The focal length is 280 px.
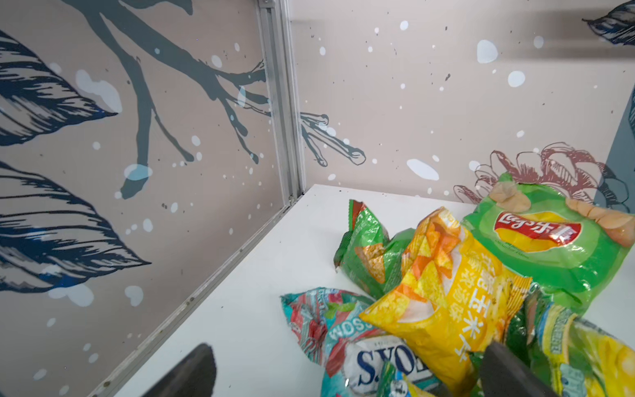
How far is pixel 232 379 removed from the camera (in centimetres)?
26.3

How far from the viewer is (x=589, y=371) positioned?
6.17 inches

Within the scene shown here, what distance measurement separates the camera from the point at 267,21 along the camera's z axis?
0.48 meters

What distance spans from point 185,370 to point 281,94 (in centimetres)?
50.7

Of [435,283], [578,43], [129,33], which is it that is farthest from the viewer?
[578,43]

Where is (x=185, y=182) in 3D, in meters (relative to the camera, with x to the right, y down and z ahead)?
(-0.176, -0.021, 0.397)

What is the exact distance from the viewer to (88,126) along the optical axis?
0.954 ft

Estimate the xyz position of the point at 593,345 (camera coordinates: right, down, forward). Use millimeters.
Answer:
(192, 96, 173)

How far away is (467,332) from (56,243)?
361 millimetres

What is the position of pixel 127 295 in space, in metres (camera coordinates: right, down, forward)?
(-0.215, 0.104, 0.343)

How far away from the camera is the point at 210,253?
453 mm

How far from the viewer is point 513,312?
0.22 metres

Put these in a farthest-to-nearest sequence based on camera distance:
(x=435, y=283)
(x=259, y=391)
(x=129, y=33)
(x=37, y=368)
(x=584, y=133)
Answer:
1. (x=584, y=133)
2. (x=129, y=33)
3. (x=37, y=368)
4. (x=259, y=391)
5. (x=435, y=283)

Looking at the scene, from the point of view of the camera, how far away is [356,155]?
558 millimetres

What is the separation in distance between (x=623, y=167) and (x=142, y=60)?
680 millimetres

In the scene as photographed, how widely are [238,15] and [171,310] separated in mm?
416

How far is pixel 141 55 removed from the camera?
0.33m

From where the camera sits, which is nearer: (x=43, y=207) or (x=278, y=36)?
(x=43, y=207)

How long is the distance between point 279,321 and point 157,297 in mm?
175

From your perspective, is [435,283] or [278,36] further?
[278,36]

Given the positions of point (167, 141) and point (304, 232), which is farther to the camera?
point (304, 232)

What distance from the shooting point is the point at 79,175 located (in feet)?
0.95

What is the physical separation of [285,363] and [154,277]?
0.21 metres
